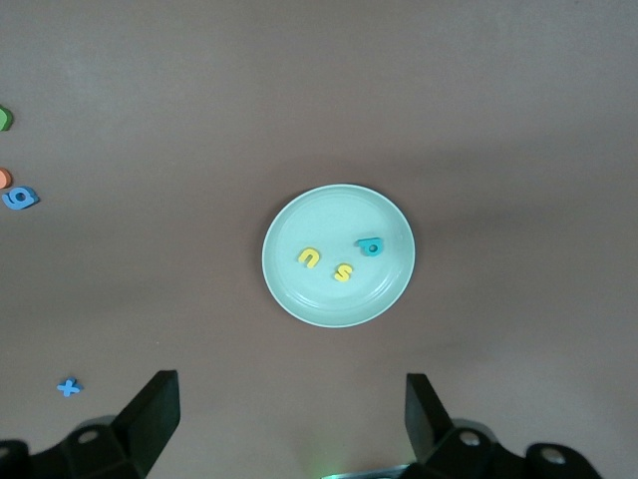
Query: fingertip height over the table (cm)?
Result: approx. 34.7 cm
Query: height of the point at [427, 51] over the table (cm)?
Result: approx. 0.0 cm
